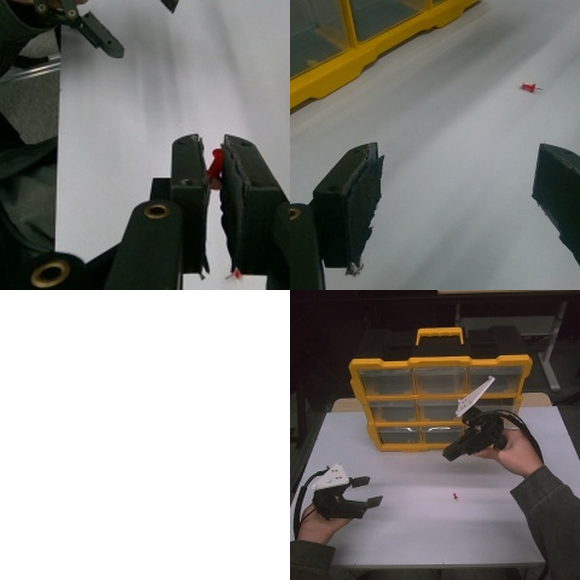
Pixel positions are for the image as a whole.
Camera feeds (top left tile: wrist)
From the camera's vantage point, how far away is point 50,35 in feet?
4.80

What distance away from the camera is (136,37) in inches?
15.72

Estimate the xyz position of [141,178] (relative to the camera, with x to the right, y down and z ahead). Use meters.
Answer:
(-0.002, 0.033, 0.315)

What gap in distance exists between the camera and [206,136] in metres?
0.31

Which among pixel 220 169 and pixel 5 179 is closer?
pixel 220 169

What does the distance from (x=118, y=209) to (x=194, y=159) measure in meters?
0.23

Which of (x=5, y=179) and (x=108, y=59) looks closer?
(x=108, y=59)

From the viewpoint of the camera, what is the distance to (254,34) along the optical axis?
0.35m

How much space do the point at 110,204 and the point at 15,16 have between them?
0.668 feet

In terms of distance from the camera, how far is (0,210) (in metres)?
0.43

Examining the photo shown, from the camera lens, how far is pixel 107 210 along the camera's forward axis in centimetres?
31.2

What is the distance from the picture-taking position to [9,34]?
0.34 metres

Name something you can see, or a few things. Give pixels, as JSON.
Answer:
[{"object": "small red push pin", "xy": [216, 166]}]

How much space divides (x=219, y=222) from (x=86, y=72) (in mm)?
243

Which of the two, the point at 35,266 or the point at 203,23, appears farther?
the point at 203,23

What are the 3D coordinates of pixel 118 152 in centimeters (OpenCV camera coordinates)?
(-2.6, 0.7, 33.7)

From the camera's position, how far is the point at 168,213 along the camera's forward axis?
0.07 meters

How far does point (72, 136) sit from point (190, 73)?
14.9cm
